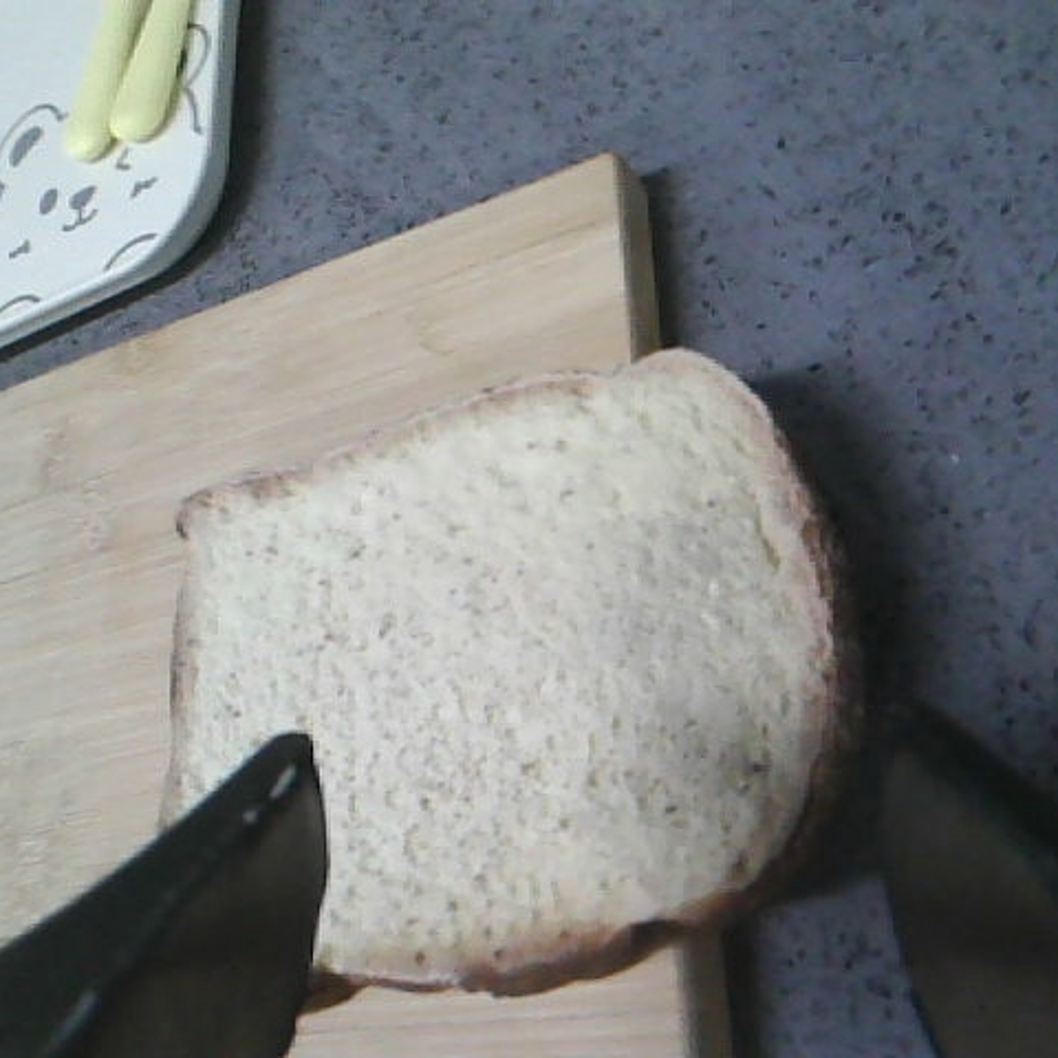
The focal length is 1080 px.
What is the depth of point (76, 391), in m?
0.306
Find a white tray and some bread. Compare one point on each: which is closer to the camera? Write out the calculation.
White tray: at (14, 232), depth ≈ 38.1 cm
Bread: at (543, 616), depth ≈ 19.0 cm
Comparison: 19.0 < 38.1
Closer: bread
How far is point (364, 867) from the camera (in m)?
0.190
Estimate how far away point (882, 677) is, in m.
0.192
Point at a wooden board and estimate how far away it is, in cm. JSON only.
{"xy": [34, 497], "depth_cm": 29.8}
